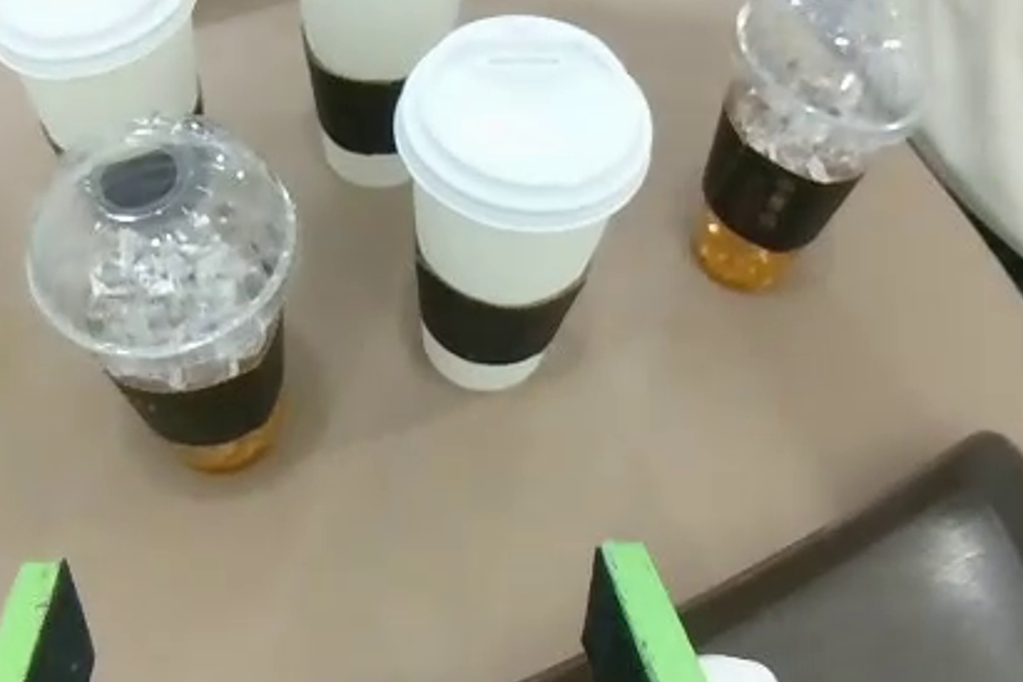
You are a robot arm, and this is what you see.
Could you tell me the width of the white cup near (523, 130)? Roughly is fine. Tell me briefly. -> Roughly 81 mm.
